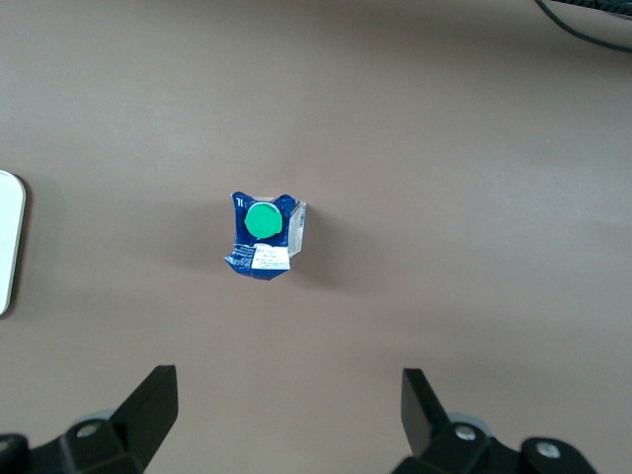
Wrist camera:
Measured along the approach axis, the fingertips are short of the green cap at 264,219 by 7 in.
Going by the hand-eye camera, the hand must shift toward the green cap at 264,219 up.
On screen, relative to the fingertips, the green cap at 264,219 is higher.
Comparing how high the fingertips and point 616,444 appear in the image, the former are higher.
